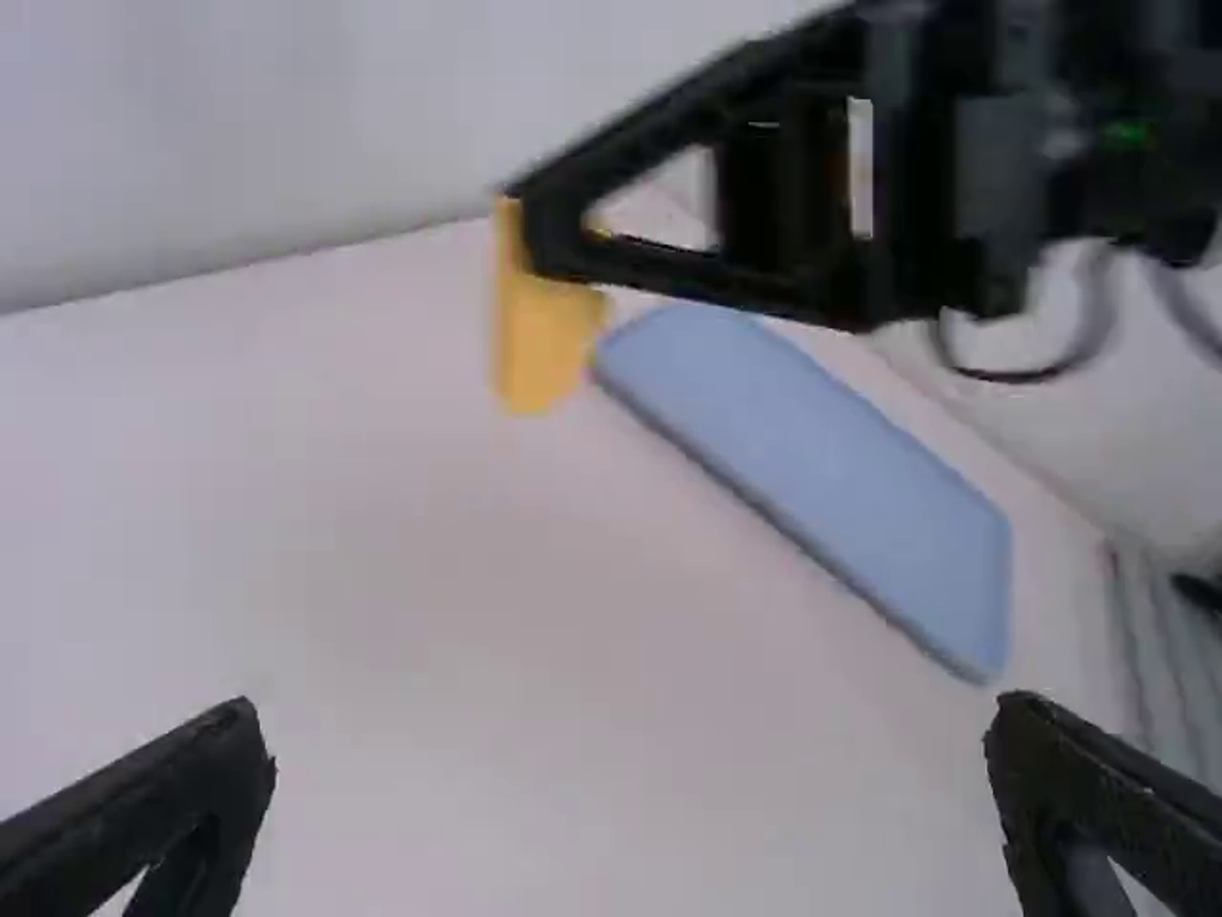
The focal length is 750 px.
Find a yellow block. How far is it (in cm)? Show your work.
Location: (548, 319)
Edges: (497, 305), (608, 305)
Span in pixels = 608 − 497 = 111 px
Actual span ≈ 2.8 cm
Depth = focal length × actual span / span in pixels = 750 × 2.8 / 111 = 18.9 cm
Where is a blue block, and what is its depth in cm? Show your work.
Location: (875, 507)
Edges: (643, 319), (1007, 614)
Span in pixels = √((1007 − 643)² + (614 − 319)²) = 469 px
Actual span ≈ 38.5 cm
Depth = focal length × actual span / span in pixels = 750 × 38.5 / 469 = 61.6 cm
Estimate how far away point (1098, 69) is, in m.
0.170
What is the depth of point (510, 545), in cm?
40.1
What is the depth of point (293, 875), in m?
0.248
